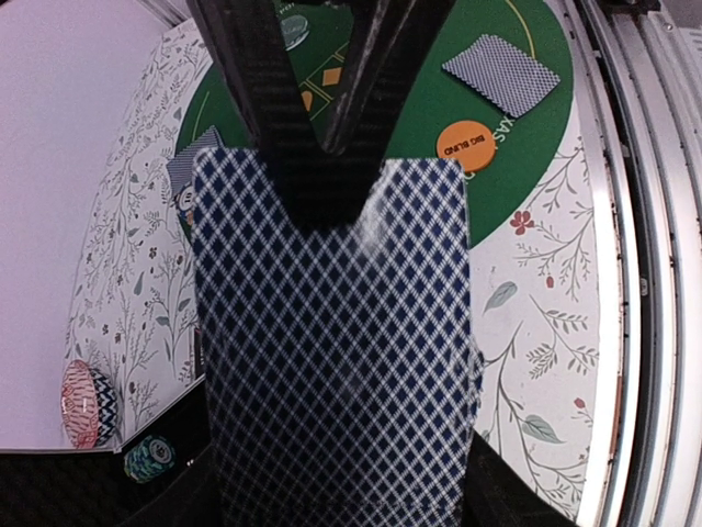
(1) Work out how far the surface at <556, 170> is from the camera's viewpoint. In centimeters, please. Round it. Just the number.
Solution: 25
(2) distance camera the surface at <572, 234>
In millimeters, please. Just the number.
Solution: 237
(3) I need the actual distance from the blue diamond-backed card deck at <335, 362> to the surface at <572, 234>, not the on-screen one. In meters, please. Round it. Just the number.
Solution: 0.24
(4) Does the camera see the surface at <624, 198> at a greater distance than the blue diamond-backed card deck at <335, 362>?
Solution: yes
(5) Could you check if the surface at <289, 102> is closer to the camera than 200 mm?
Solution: yes
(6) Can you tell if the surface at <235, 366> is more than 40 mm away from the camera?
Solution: yes
